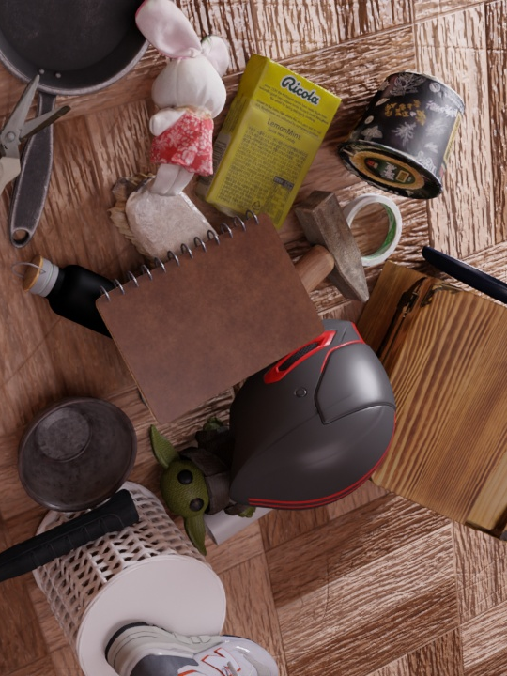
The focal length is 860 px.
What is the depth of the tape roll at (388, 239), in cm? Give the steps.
Opposite edges: (359, 195), (384, 261)
Physical size ≈ 9.4 cm
Apparent size = √((384 - 359)² + (261 - 195)²) = 71 px
Distance from the camera = focal length · physical size / apparent size = 860 · 9.4 / 71 = 113.9 cm
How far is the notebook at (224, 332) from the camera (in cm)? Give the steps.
Opposite edges: (126, 364), (296, 268)
Physical size ≈ 22.1 cm
Apparent size = √((296 - 126)² + (364 - 268)²) = 195 px
Distance from the camera = focal length · physical size / apparent size = 860 · 22.1 / 195 = 97.5 cm
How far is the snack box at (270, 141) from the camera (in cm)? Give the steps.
Opposite edges: (298, 74), (231, 216)
Physical size ≈ 18.6 cm
Apparent size = √((298 - 231)² + (216 - 74)²) = 157 px
Distance from the camera = focal length · physical size / apparent size = 860 · 18.6 / 157 = 101.9 cm
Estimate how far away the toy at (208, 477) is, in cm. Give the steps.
Opposite edges: (152, 426), (205, 553)
Physical size ≈ 17.9 cm
Apparent size = √((205 - 152)² + (553 - 426)²) = 138 px
Distance from the camera = focal length · physical size / apparent size = 860 · 17.9 / 138 = 111.6 cm
